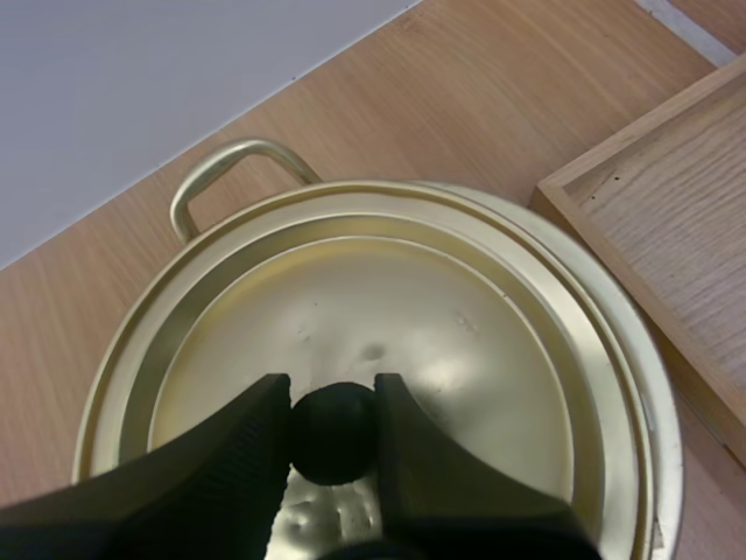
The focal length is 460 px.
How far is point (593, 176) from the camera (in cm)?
21.2
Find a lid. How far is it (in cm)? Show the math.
Pixel: (351, 280)
Edges: (130, 314), (621, 386)
Apparent size = √((621 - 130)² + (386 - 314)²) = 496 px
True size ≈ 15.7 cm
Distance from the camera = focal length · true size / apparent size = 460 · 15.7 / 496 = 14.6 cm
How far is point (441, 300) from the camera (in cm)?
15.0
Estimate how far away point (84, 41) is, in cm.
19.8
